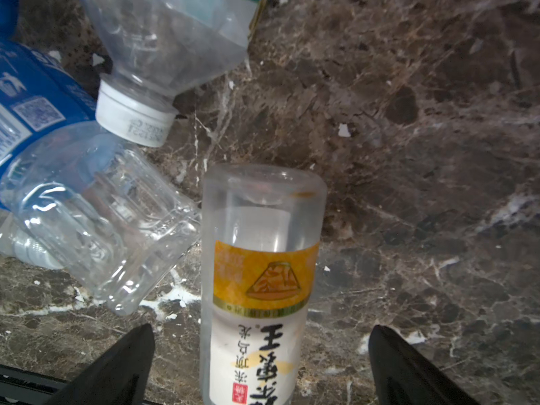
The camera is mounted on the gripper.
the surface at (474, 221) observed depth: 13.2 centimetres
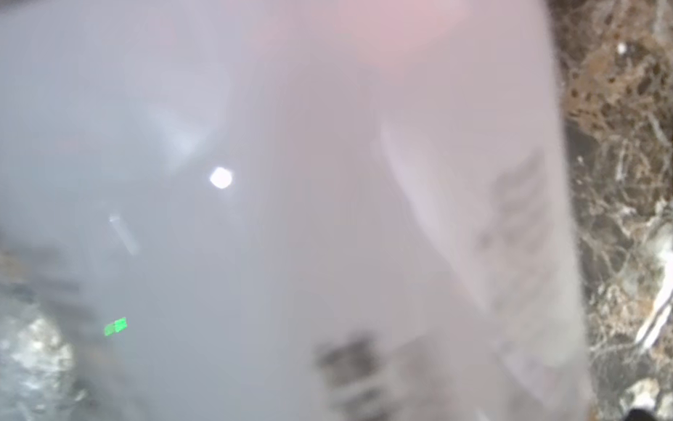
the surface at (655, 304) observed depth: 14.7 centimetres
